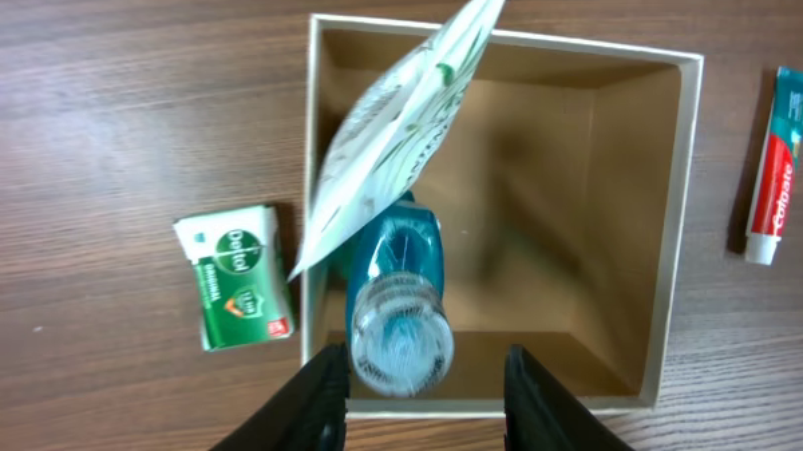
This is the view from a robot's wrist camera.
With x increasing rightward, is the step dx from the toothpaste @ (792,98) to the image centre positive? -> no
Which way could the toothpaste slide in the image and risk hitting the teal mouthwash bottle @ (399,332), right or left? -> left
Which fits the blank to make this false, farther from or closer to: 'the teal mouthwash bottle @ (399,332) is ___ the camera than the toothpaste'? -> farther from
Is it correct to say that the toothpaste sits nearer to the camera than the teal mouthwash bottle @ (399,332)? -> no
